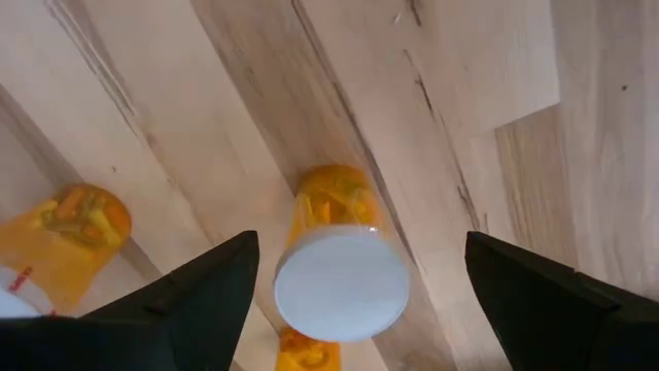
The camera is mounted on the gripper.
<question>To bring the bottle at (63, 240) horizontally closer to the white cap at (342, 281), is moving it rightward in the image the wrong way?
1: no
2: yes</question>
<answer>1</answer>
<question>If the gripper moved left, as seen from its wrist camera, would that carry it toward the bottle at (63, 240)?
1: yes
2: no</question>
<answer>1</answer>
